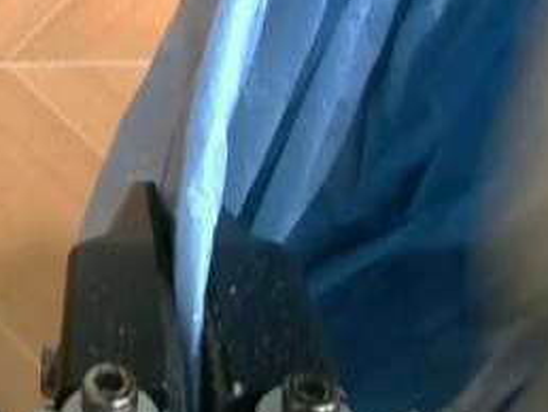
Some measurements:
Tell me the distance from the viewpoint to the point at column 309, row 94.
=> 18.0 cm.
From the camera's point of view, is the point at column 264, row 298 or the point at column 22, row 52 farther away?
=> The point at column 22, row 52.
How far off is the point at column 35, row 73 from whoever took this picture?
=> 56.9 cm.
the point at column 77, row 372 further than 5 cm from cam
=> Yes.
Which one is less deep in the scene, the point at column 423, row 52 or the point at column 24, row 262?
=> The point at column 423, row 52.
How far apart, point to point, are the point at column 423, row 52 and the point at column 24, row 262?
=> 37.9 cm.
